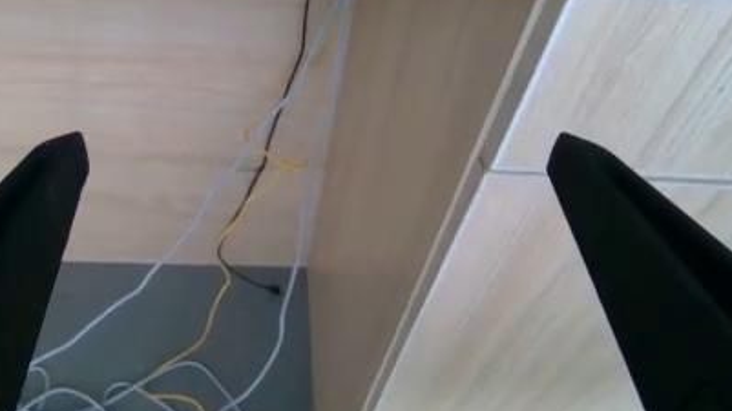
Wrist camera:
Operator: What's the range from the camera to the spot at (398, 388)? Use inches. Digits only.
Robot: 24.9
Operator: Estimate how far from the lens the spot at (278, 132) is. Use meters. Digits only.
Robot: 1.008
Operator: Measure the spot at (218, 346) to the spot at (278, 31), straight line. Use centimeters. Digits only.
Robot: 62.0
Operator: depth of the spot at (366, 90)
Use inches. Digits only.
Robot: 29.6
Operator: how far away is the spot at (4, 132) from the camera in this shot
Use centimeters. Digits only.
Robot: 96.0
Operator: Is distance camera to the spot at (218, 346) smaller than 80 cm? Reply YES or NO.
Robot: NO
